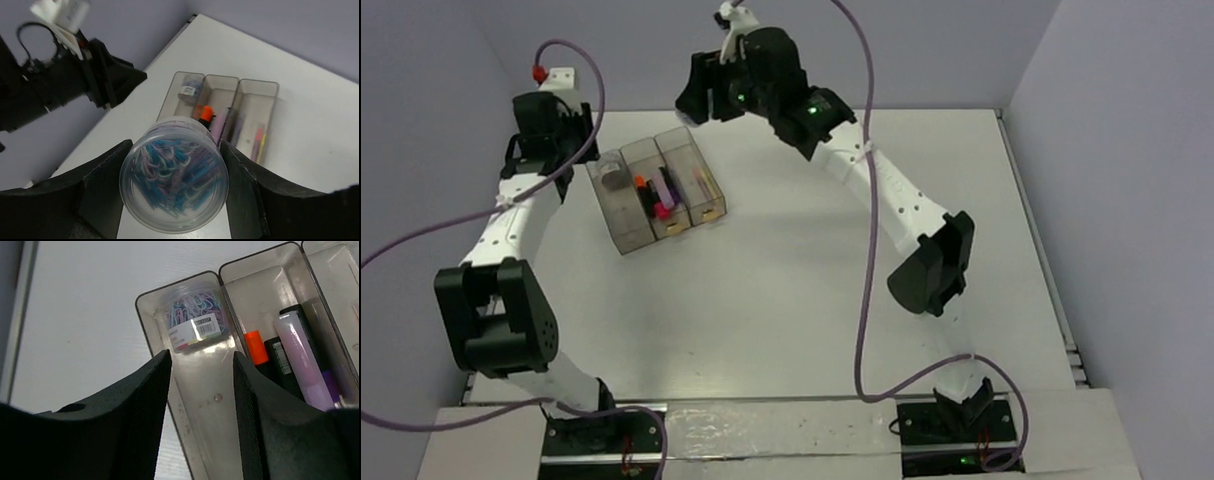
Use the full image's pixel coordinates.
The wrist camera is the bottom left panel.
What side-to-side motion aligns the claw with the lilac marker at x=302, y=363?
9.2 cm to the right.
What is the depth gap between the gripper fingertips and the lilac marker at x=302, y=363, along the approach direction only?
5.9 cm.
